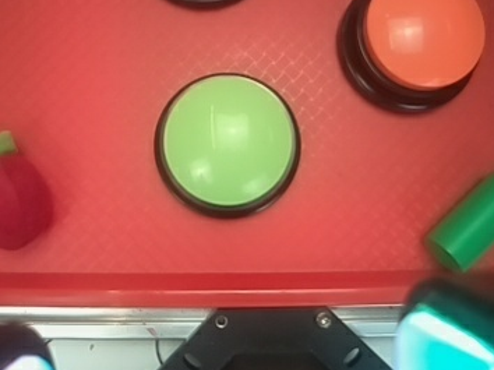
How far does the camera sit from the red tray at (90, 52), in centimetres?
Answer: About 28.5 cm from the camera.
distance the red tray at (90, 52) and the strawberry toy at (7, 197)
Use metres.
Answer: Estimated: 0.103 m.
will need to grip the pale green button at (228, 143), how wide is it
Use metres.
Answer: It's about 0.081 m across.
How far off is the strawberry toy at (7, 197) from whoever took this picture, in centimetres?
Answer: Its depth is about 24.6 cm.
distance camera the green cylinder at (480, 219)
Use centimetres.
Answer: 26.1 cm, roughly.
